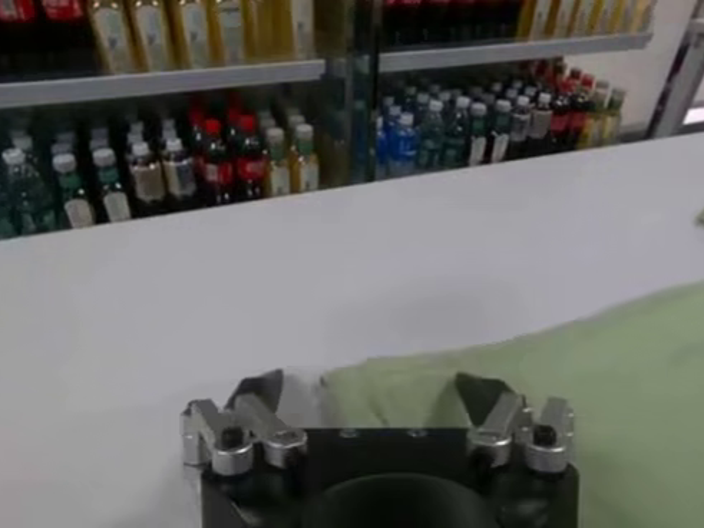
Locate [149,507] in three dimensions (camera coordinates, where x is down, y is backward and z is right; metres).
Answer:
(0.093, -0.177, -0.077)

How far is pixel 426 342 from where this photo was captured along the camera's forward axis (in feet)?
0.832

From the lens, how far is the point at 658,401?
0.749 feet

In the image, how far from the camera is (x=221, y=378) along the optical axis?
0.748 feet

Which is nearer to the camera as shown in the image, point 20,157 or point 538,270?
point 538,270

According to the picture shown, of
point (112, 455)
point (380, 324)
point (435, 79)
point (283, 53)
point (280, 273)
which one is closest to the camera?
point (112, 455)

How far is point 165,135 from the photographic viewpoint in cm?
101.9

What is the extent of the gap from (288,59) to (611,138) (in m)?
1.049

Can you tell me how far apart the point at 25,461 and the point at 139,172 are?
891 millimetres

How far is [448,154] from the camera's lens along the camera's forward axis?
50.56 inches

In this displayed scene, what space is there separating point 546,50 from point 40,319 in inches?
51.64

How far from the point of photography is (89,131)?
1.055 m

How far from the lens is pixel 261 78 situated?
97.4 centimetres

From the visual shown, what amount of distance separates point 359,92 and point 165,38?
1.269 feet

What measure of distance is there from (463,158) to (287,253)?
1104 millimetres

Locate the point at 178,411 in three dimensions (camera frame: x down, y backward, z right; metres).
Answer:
(0.067, -0.212, -0.079)

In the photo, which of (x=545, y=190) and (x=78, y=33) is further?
(x=78, y=33)

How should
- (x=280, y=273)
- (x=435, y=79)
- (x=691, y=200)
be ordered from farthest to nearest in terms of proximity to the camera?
(x=435, y=79), (x=691, y=200), (x=280, y=273)

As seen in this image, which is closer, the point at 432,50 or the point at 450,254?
the point at 450,254

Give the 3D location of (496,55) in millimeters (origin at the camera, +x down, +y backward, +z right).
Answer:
(-516, -1181, 359)

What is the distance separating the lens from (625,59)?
1.715 meters

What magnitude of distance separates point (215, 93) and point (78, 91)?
334 millimetres

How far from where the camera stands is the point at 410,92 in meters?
1.277
